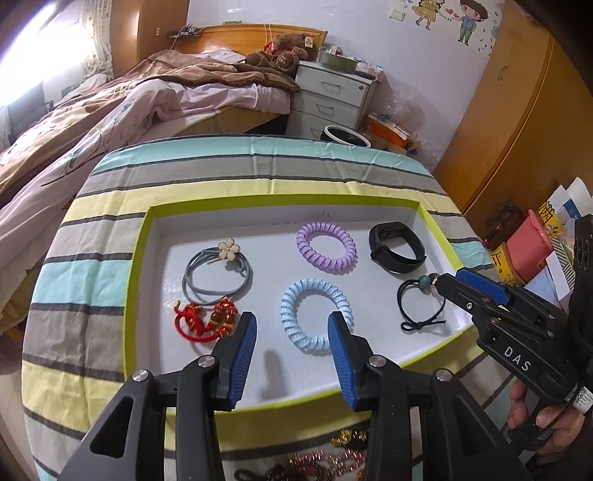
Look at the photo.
[request] Can you tell how far the point at (330, 205) is from the camera?
[reply] approx. 20.9 cm
[request] In this image, which is closer: the point at (176, 301) or the point at (341, 85)?
[reply] the point at (176, 301)
[request] So how far away from us is the point at (109, 218) in this picture?
[reply] approx. 17.6 cm
[request] Is the point at (229, 243) farther from the camera than the point at (381, 143), or is it the other way around?
[reply] the point at (381, 143)
[request] The point at (129, 328) is how far from the camera?
[reply] approx. 10.3 cm
[request] Estimate the true distance between the point at (229, 243) and the point at (109, 218).
[reply] approx. 14.6 cm
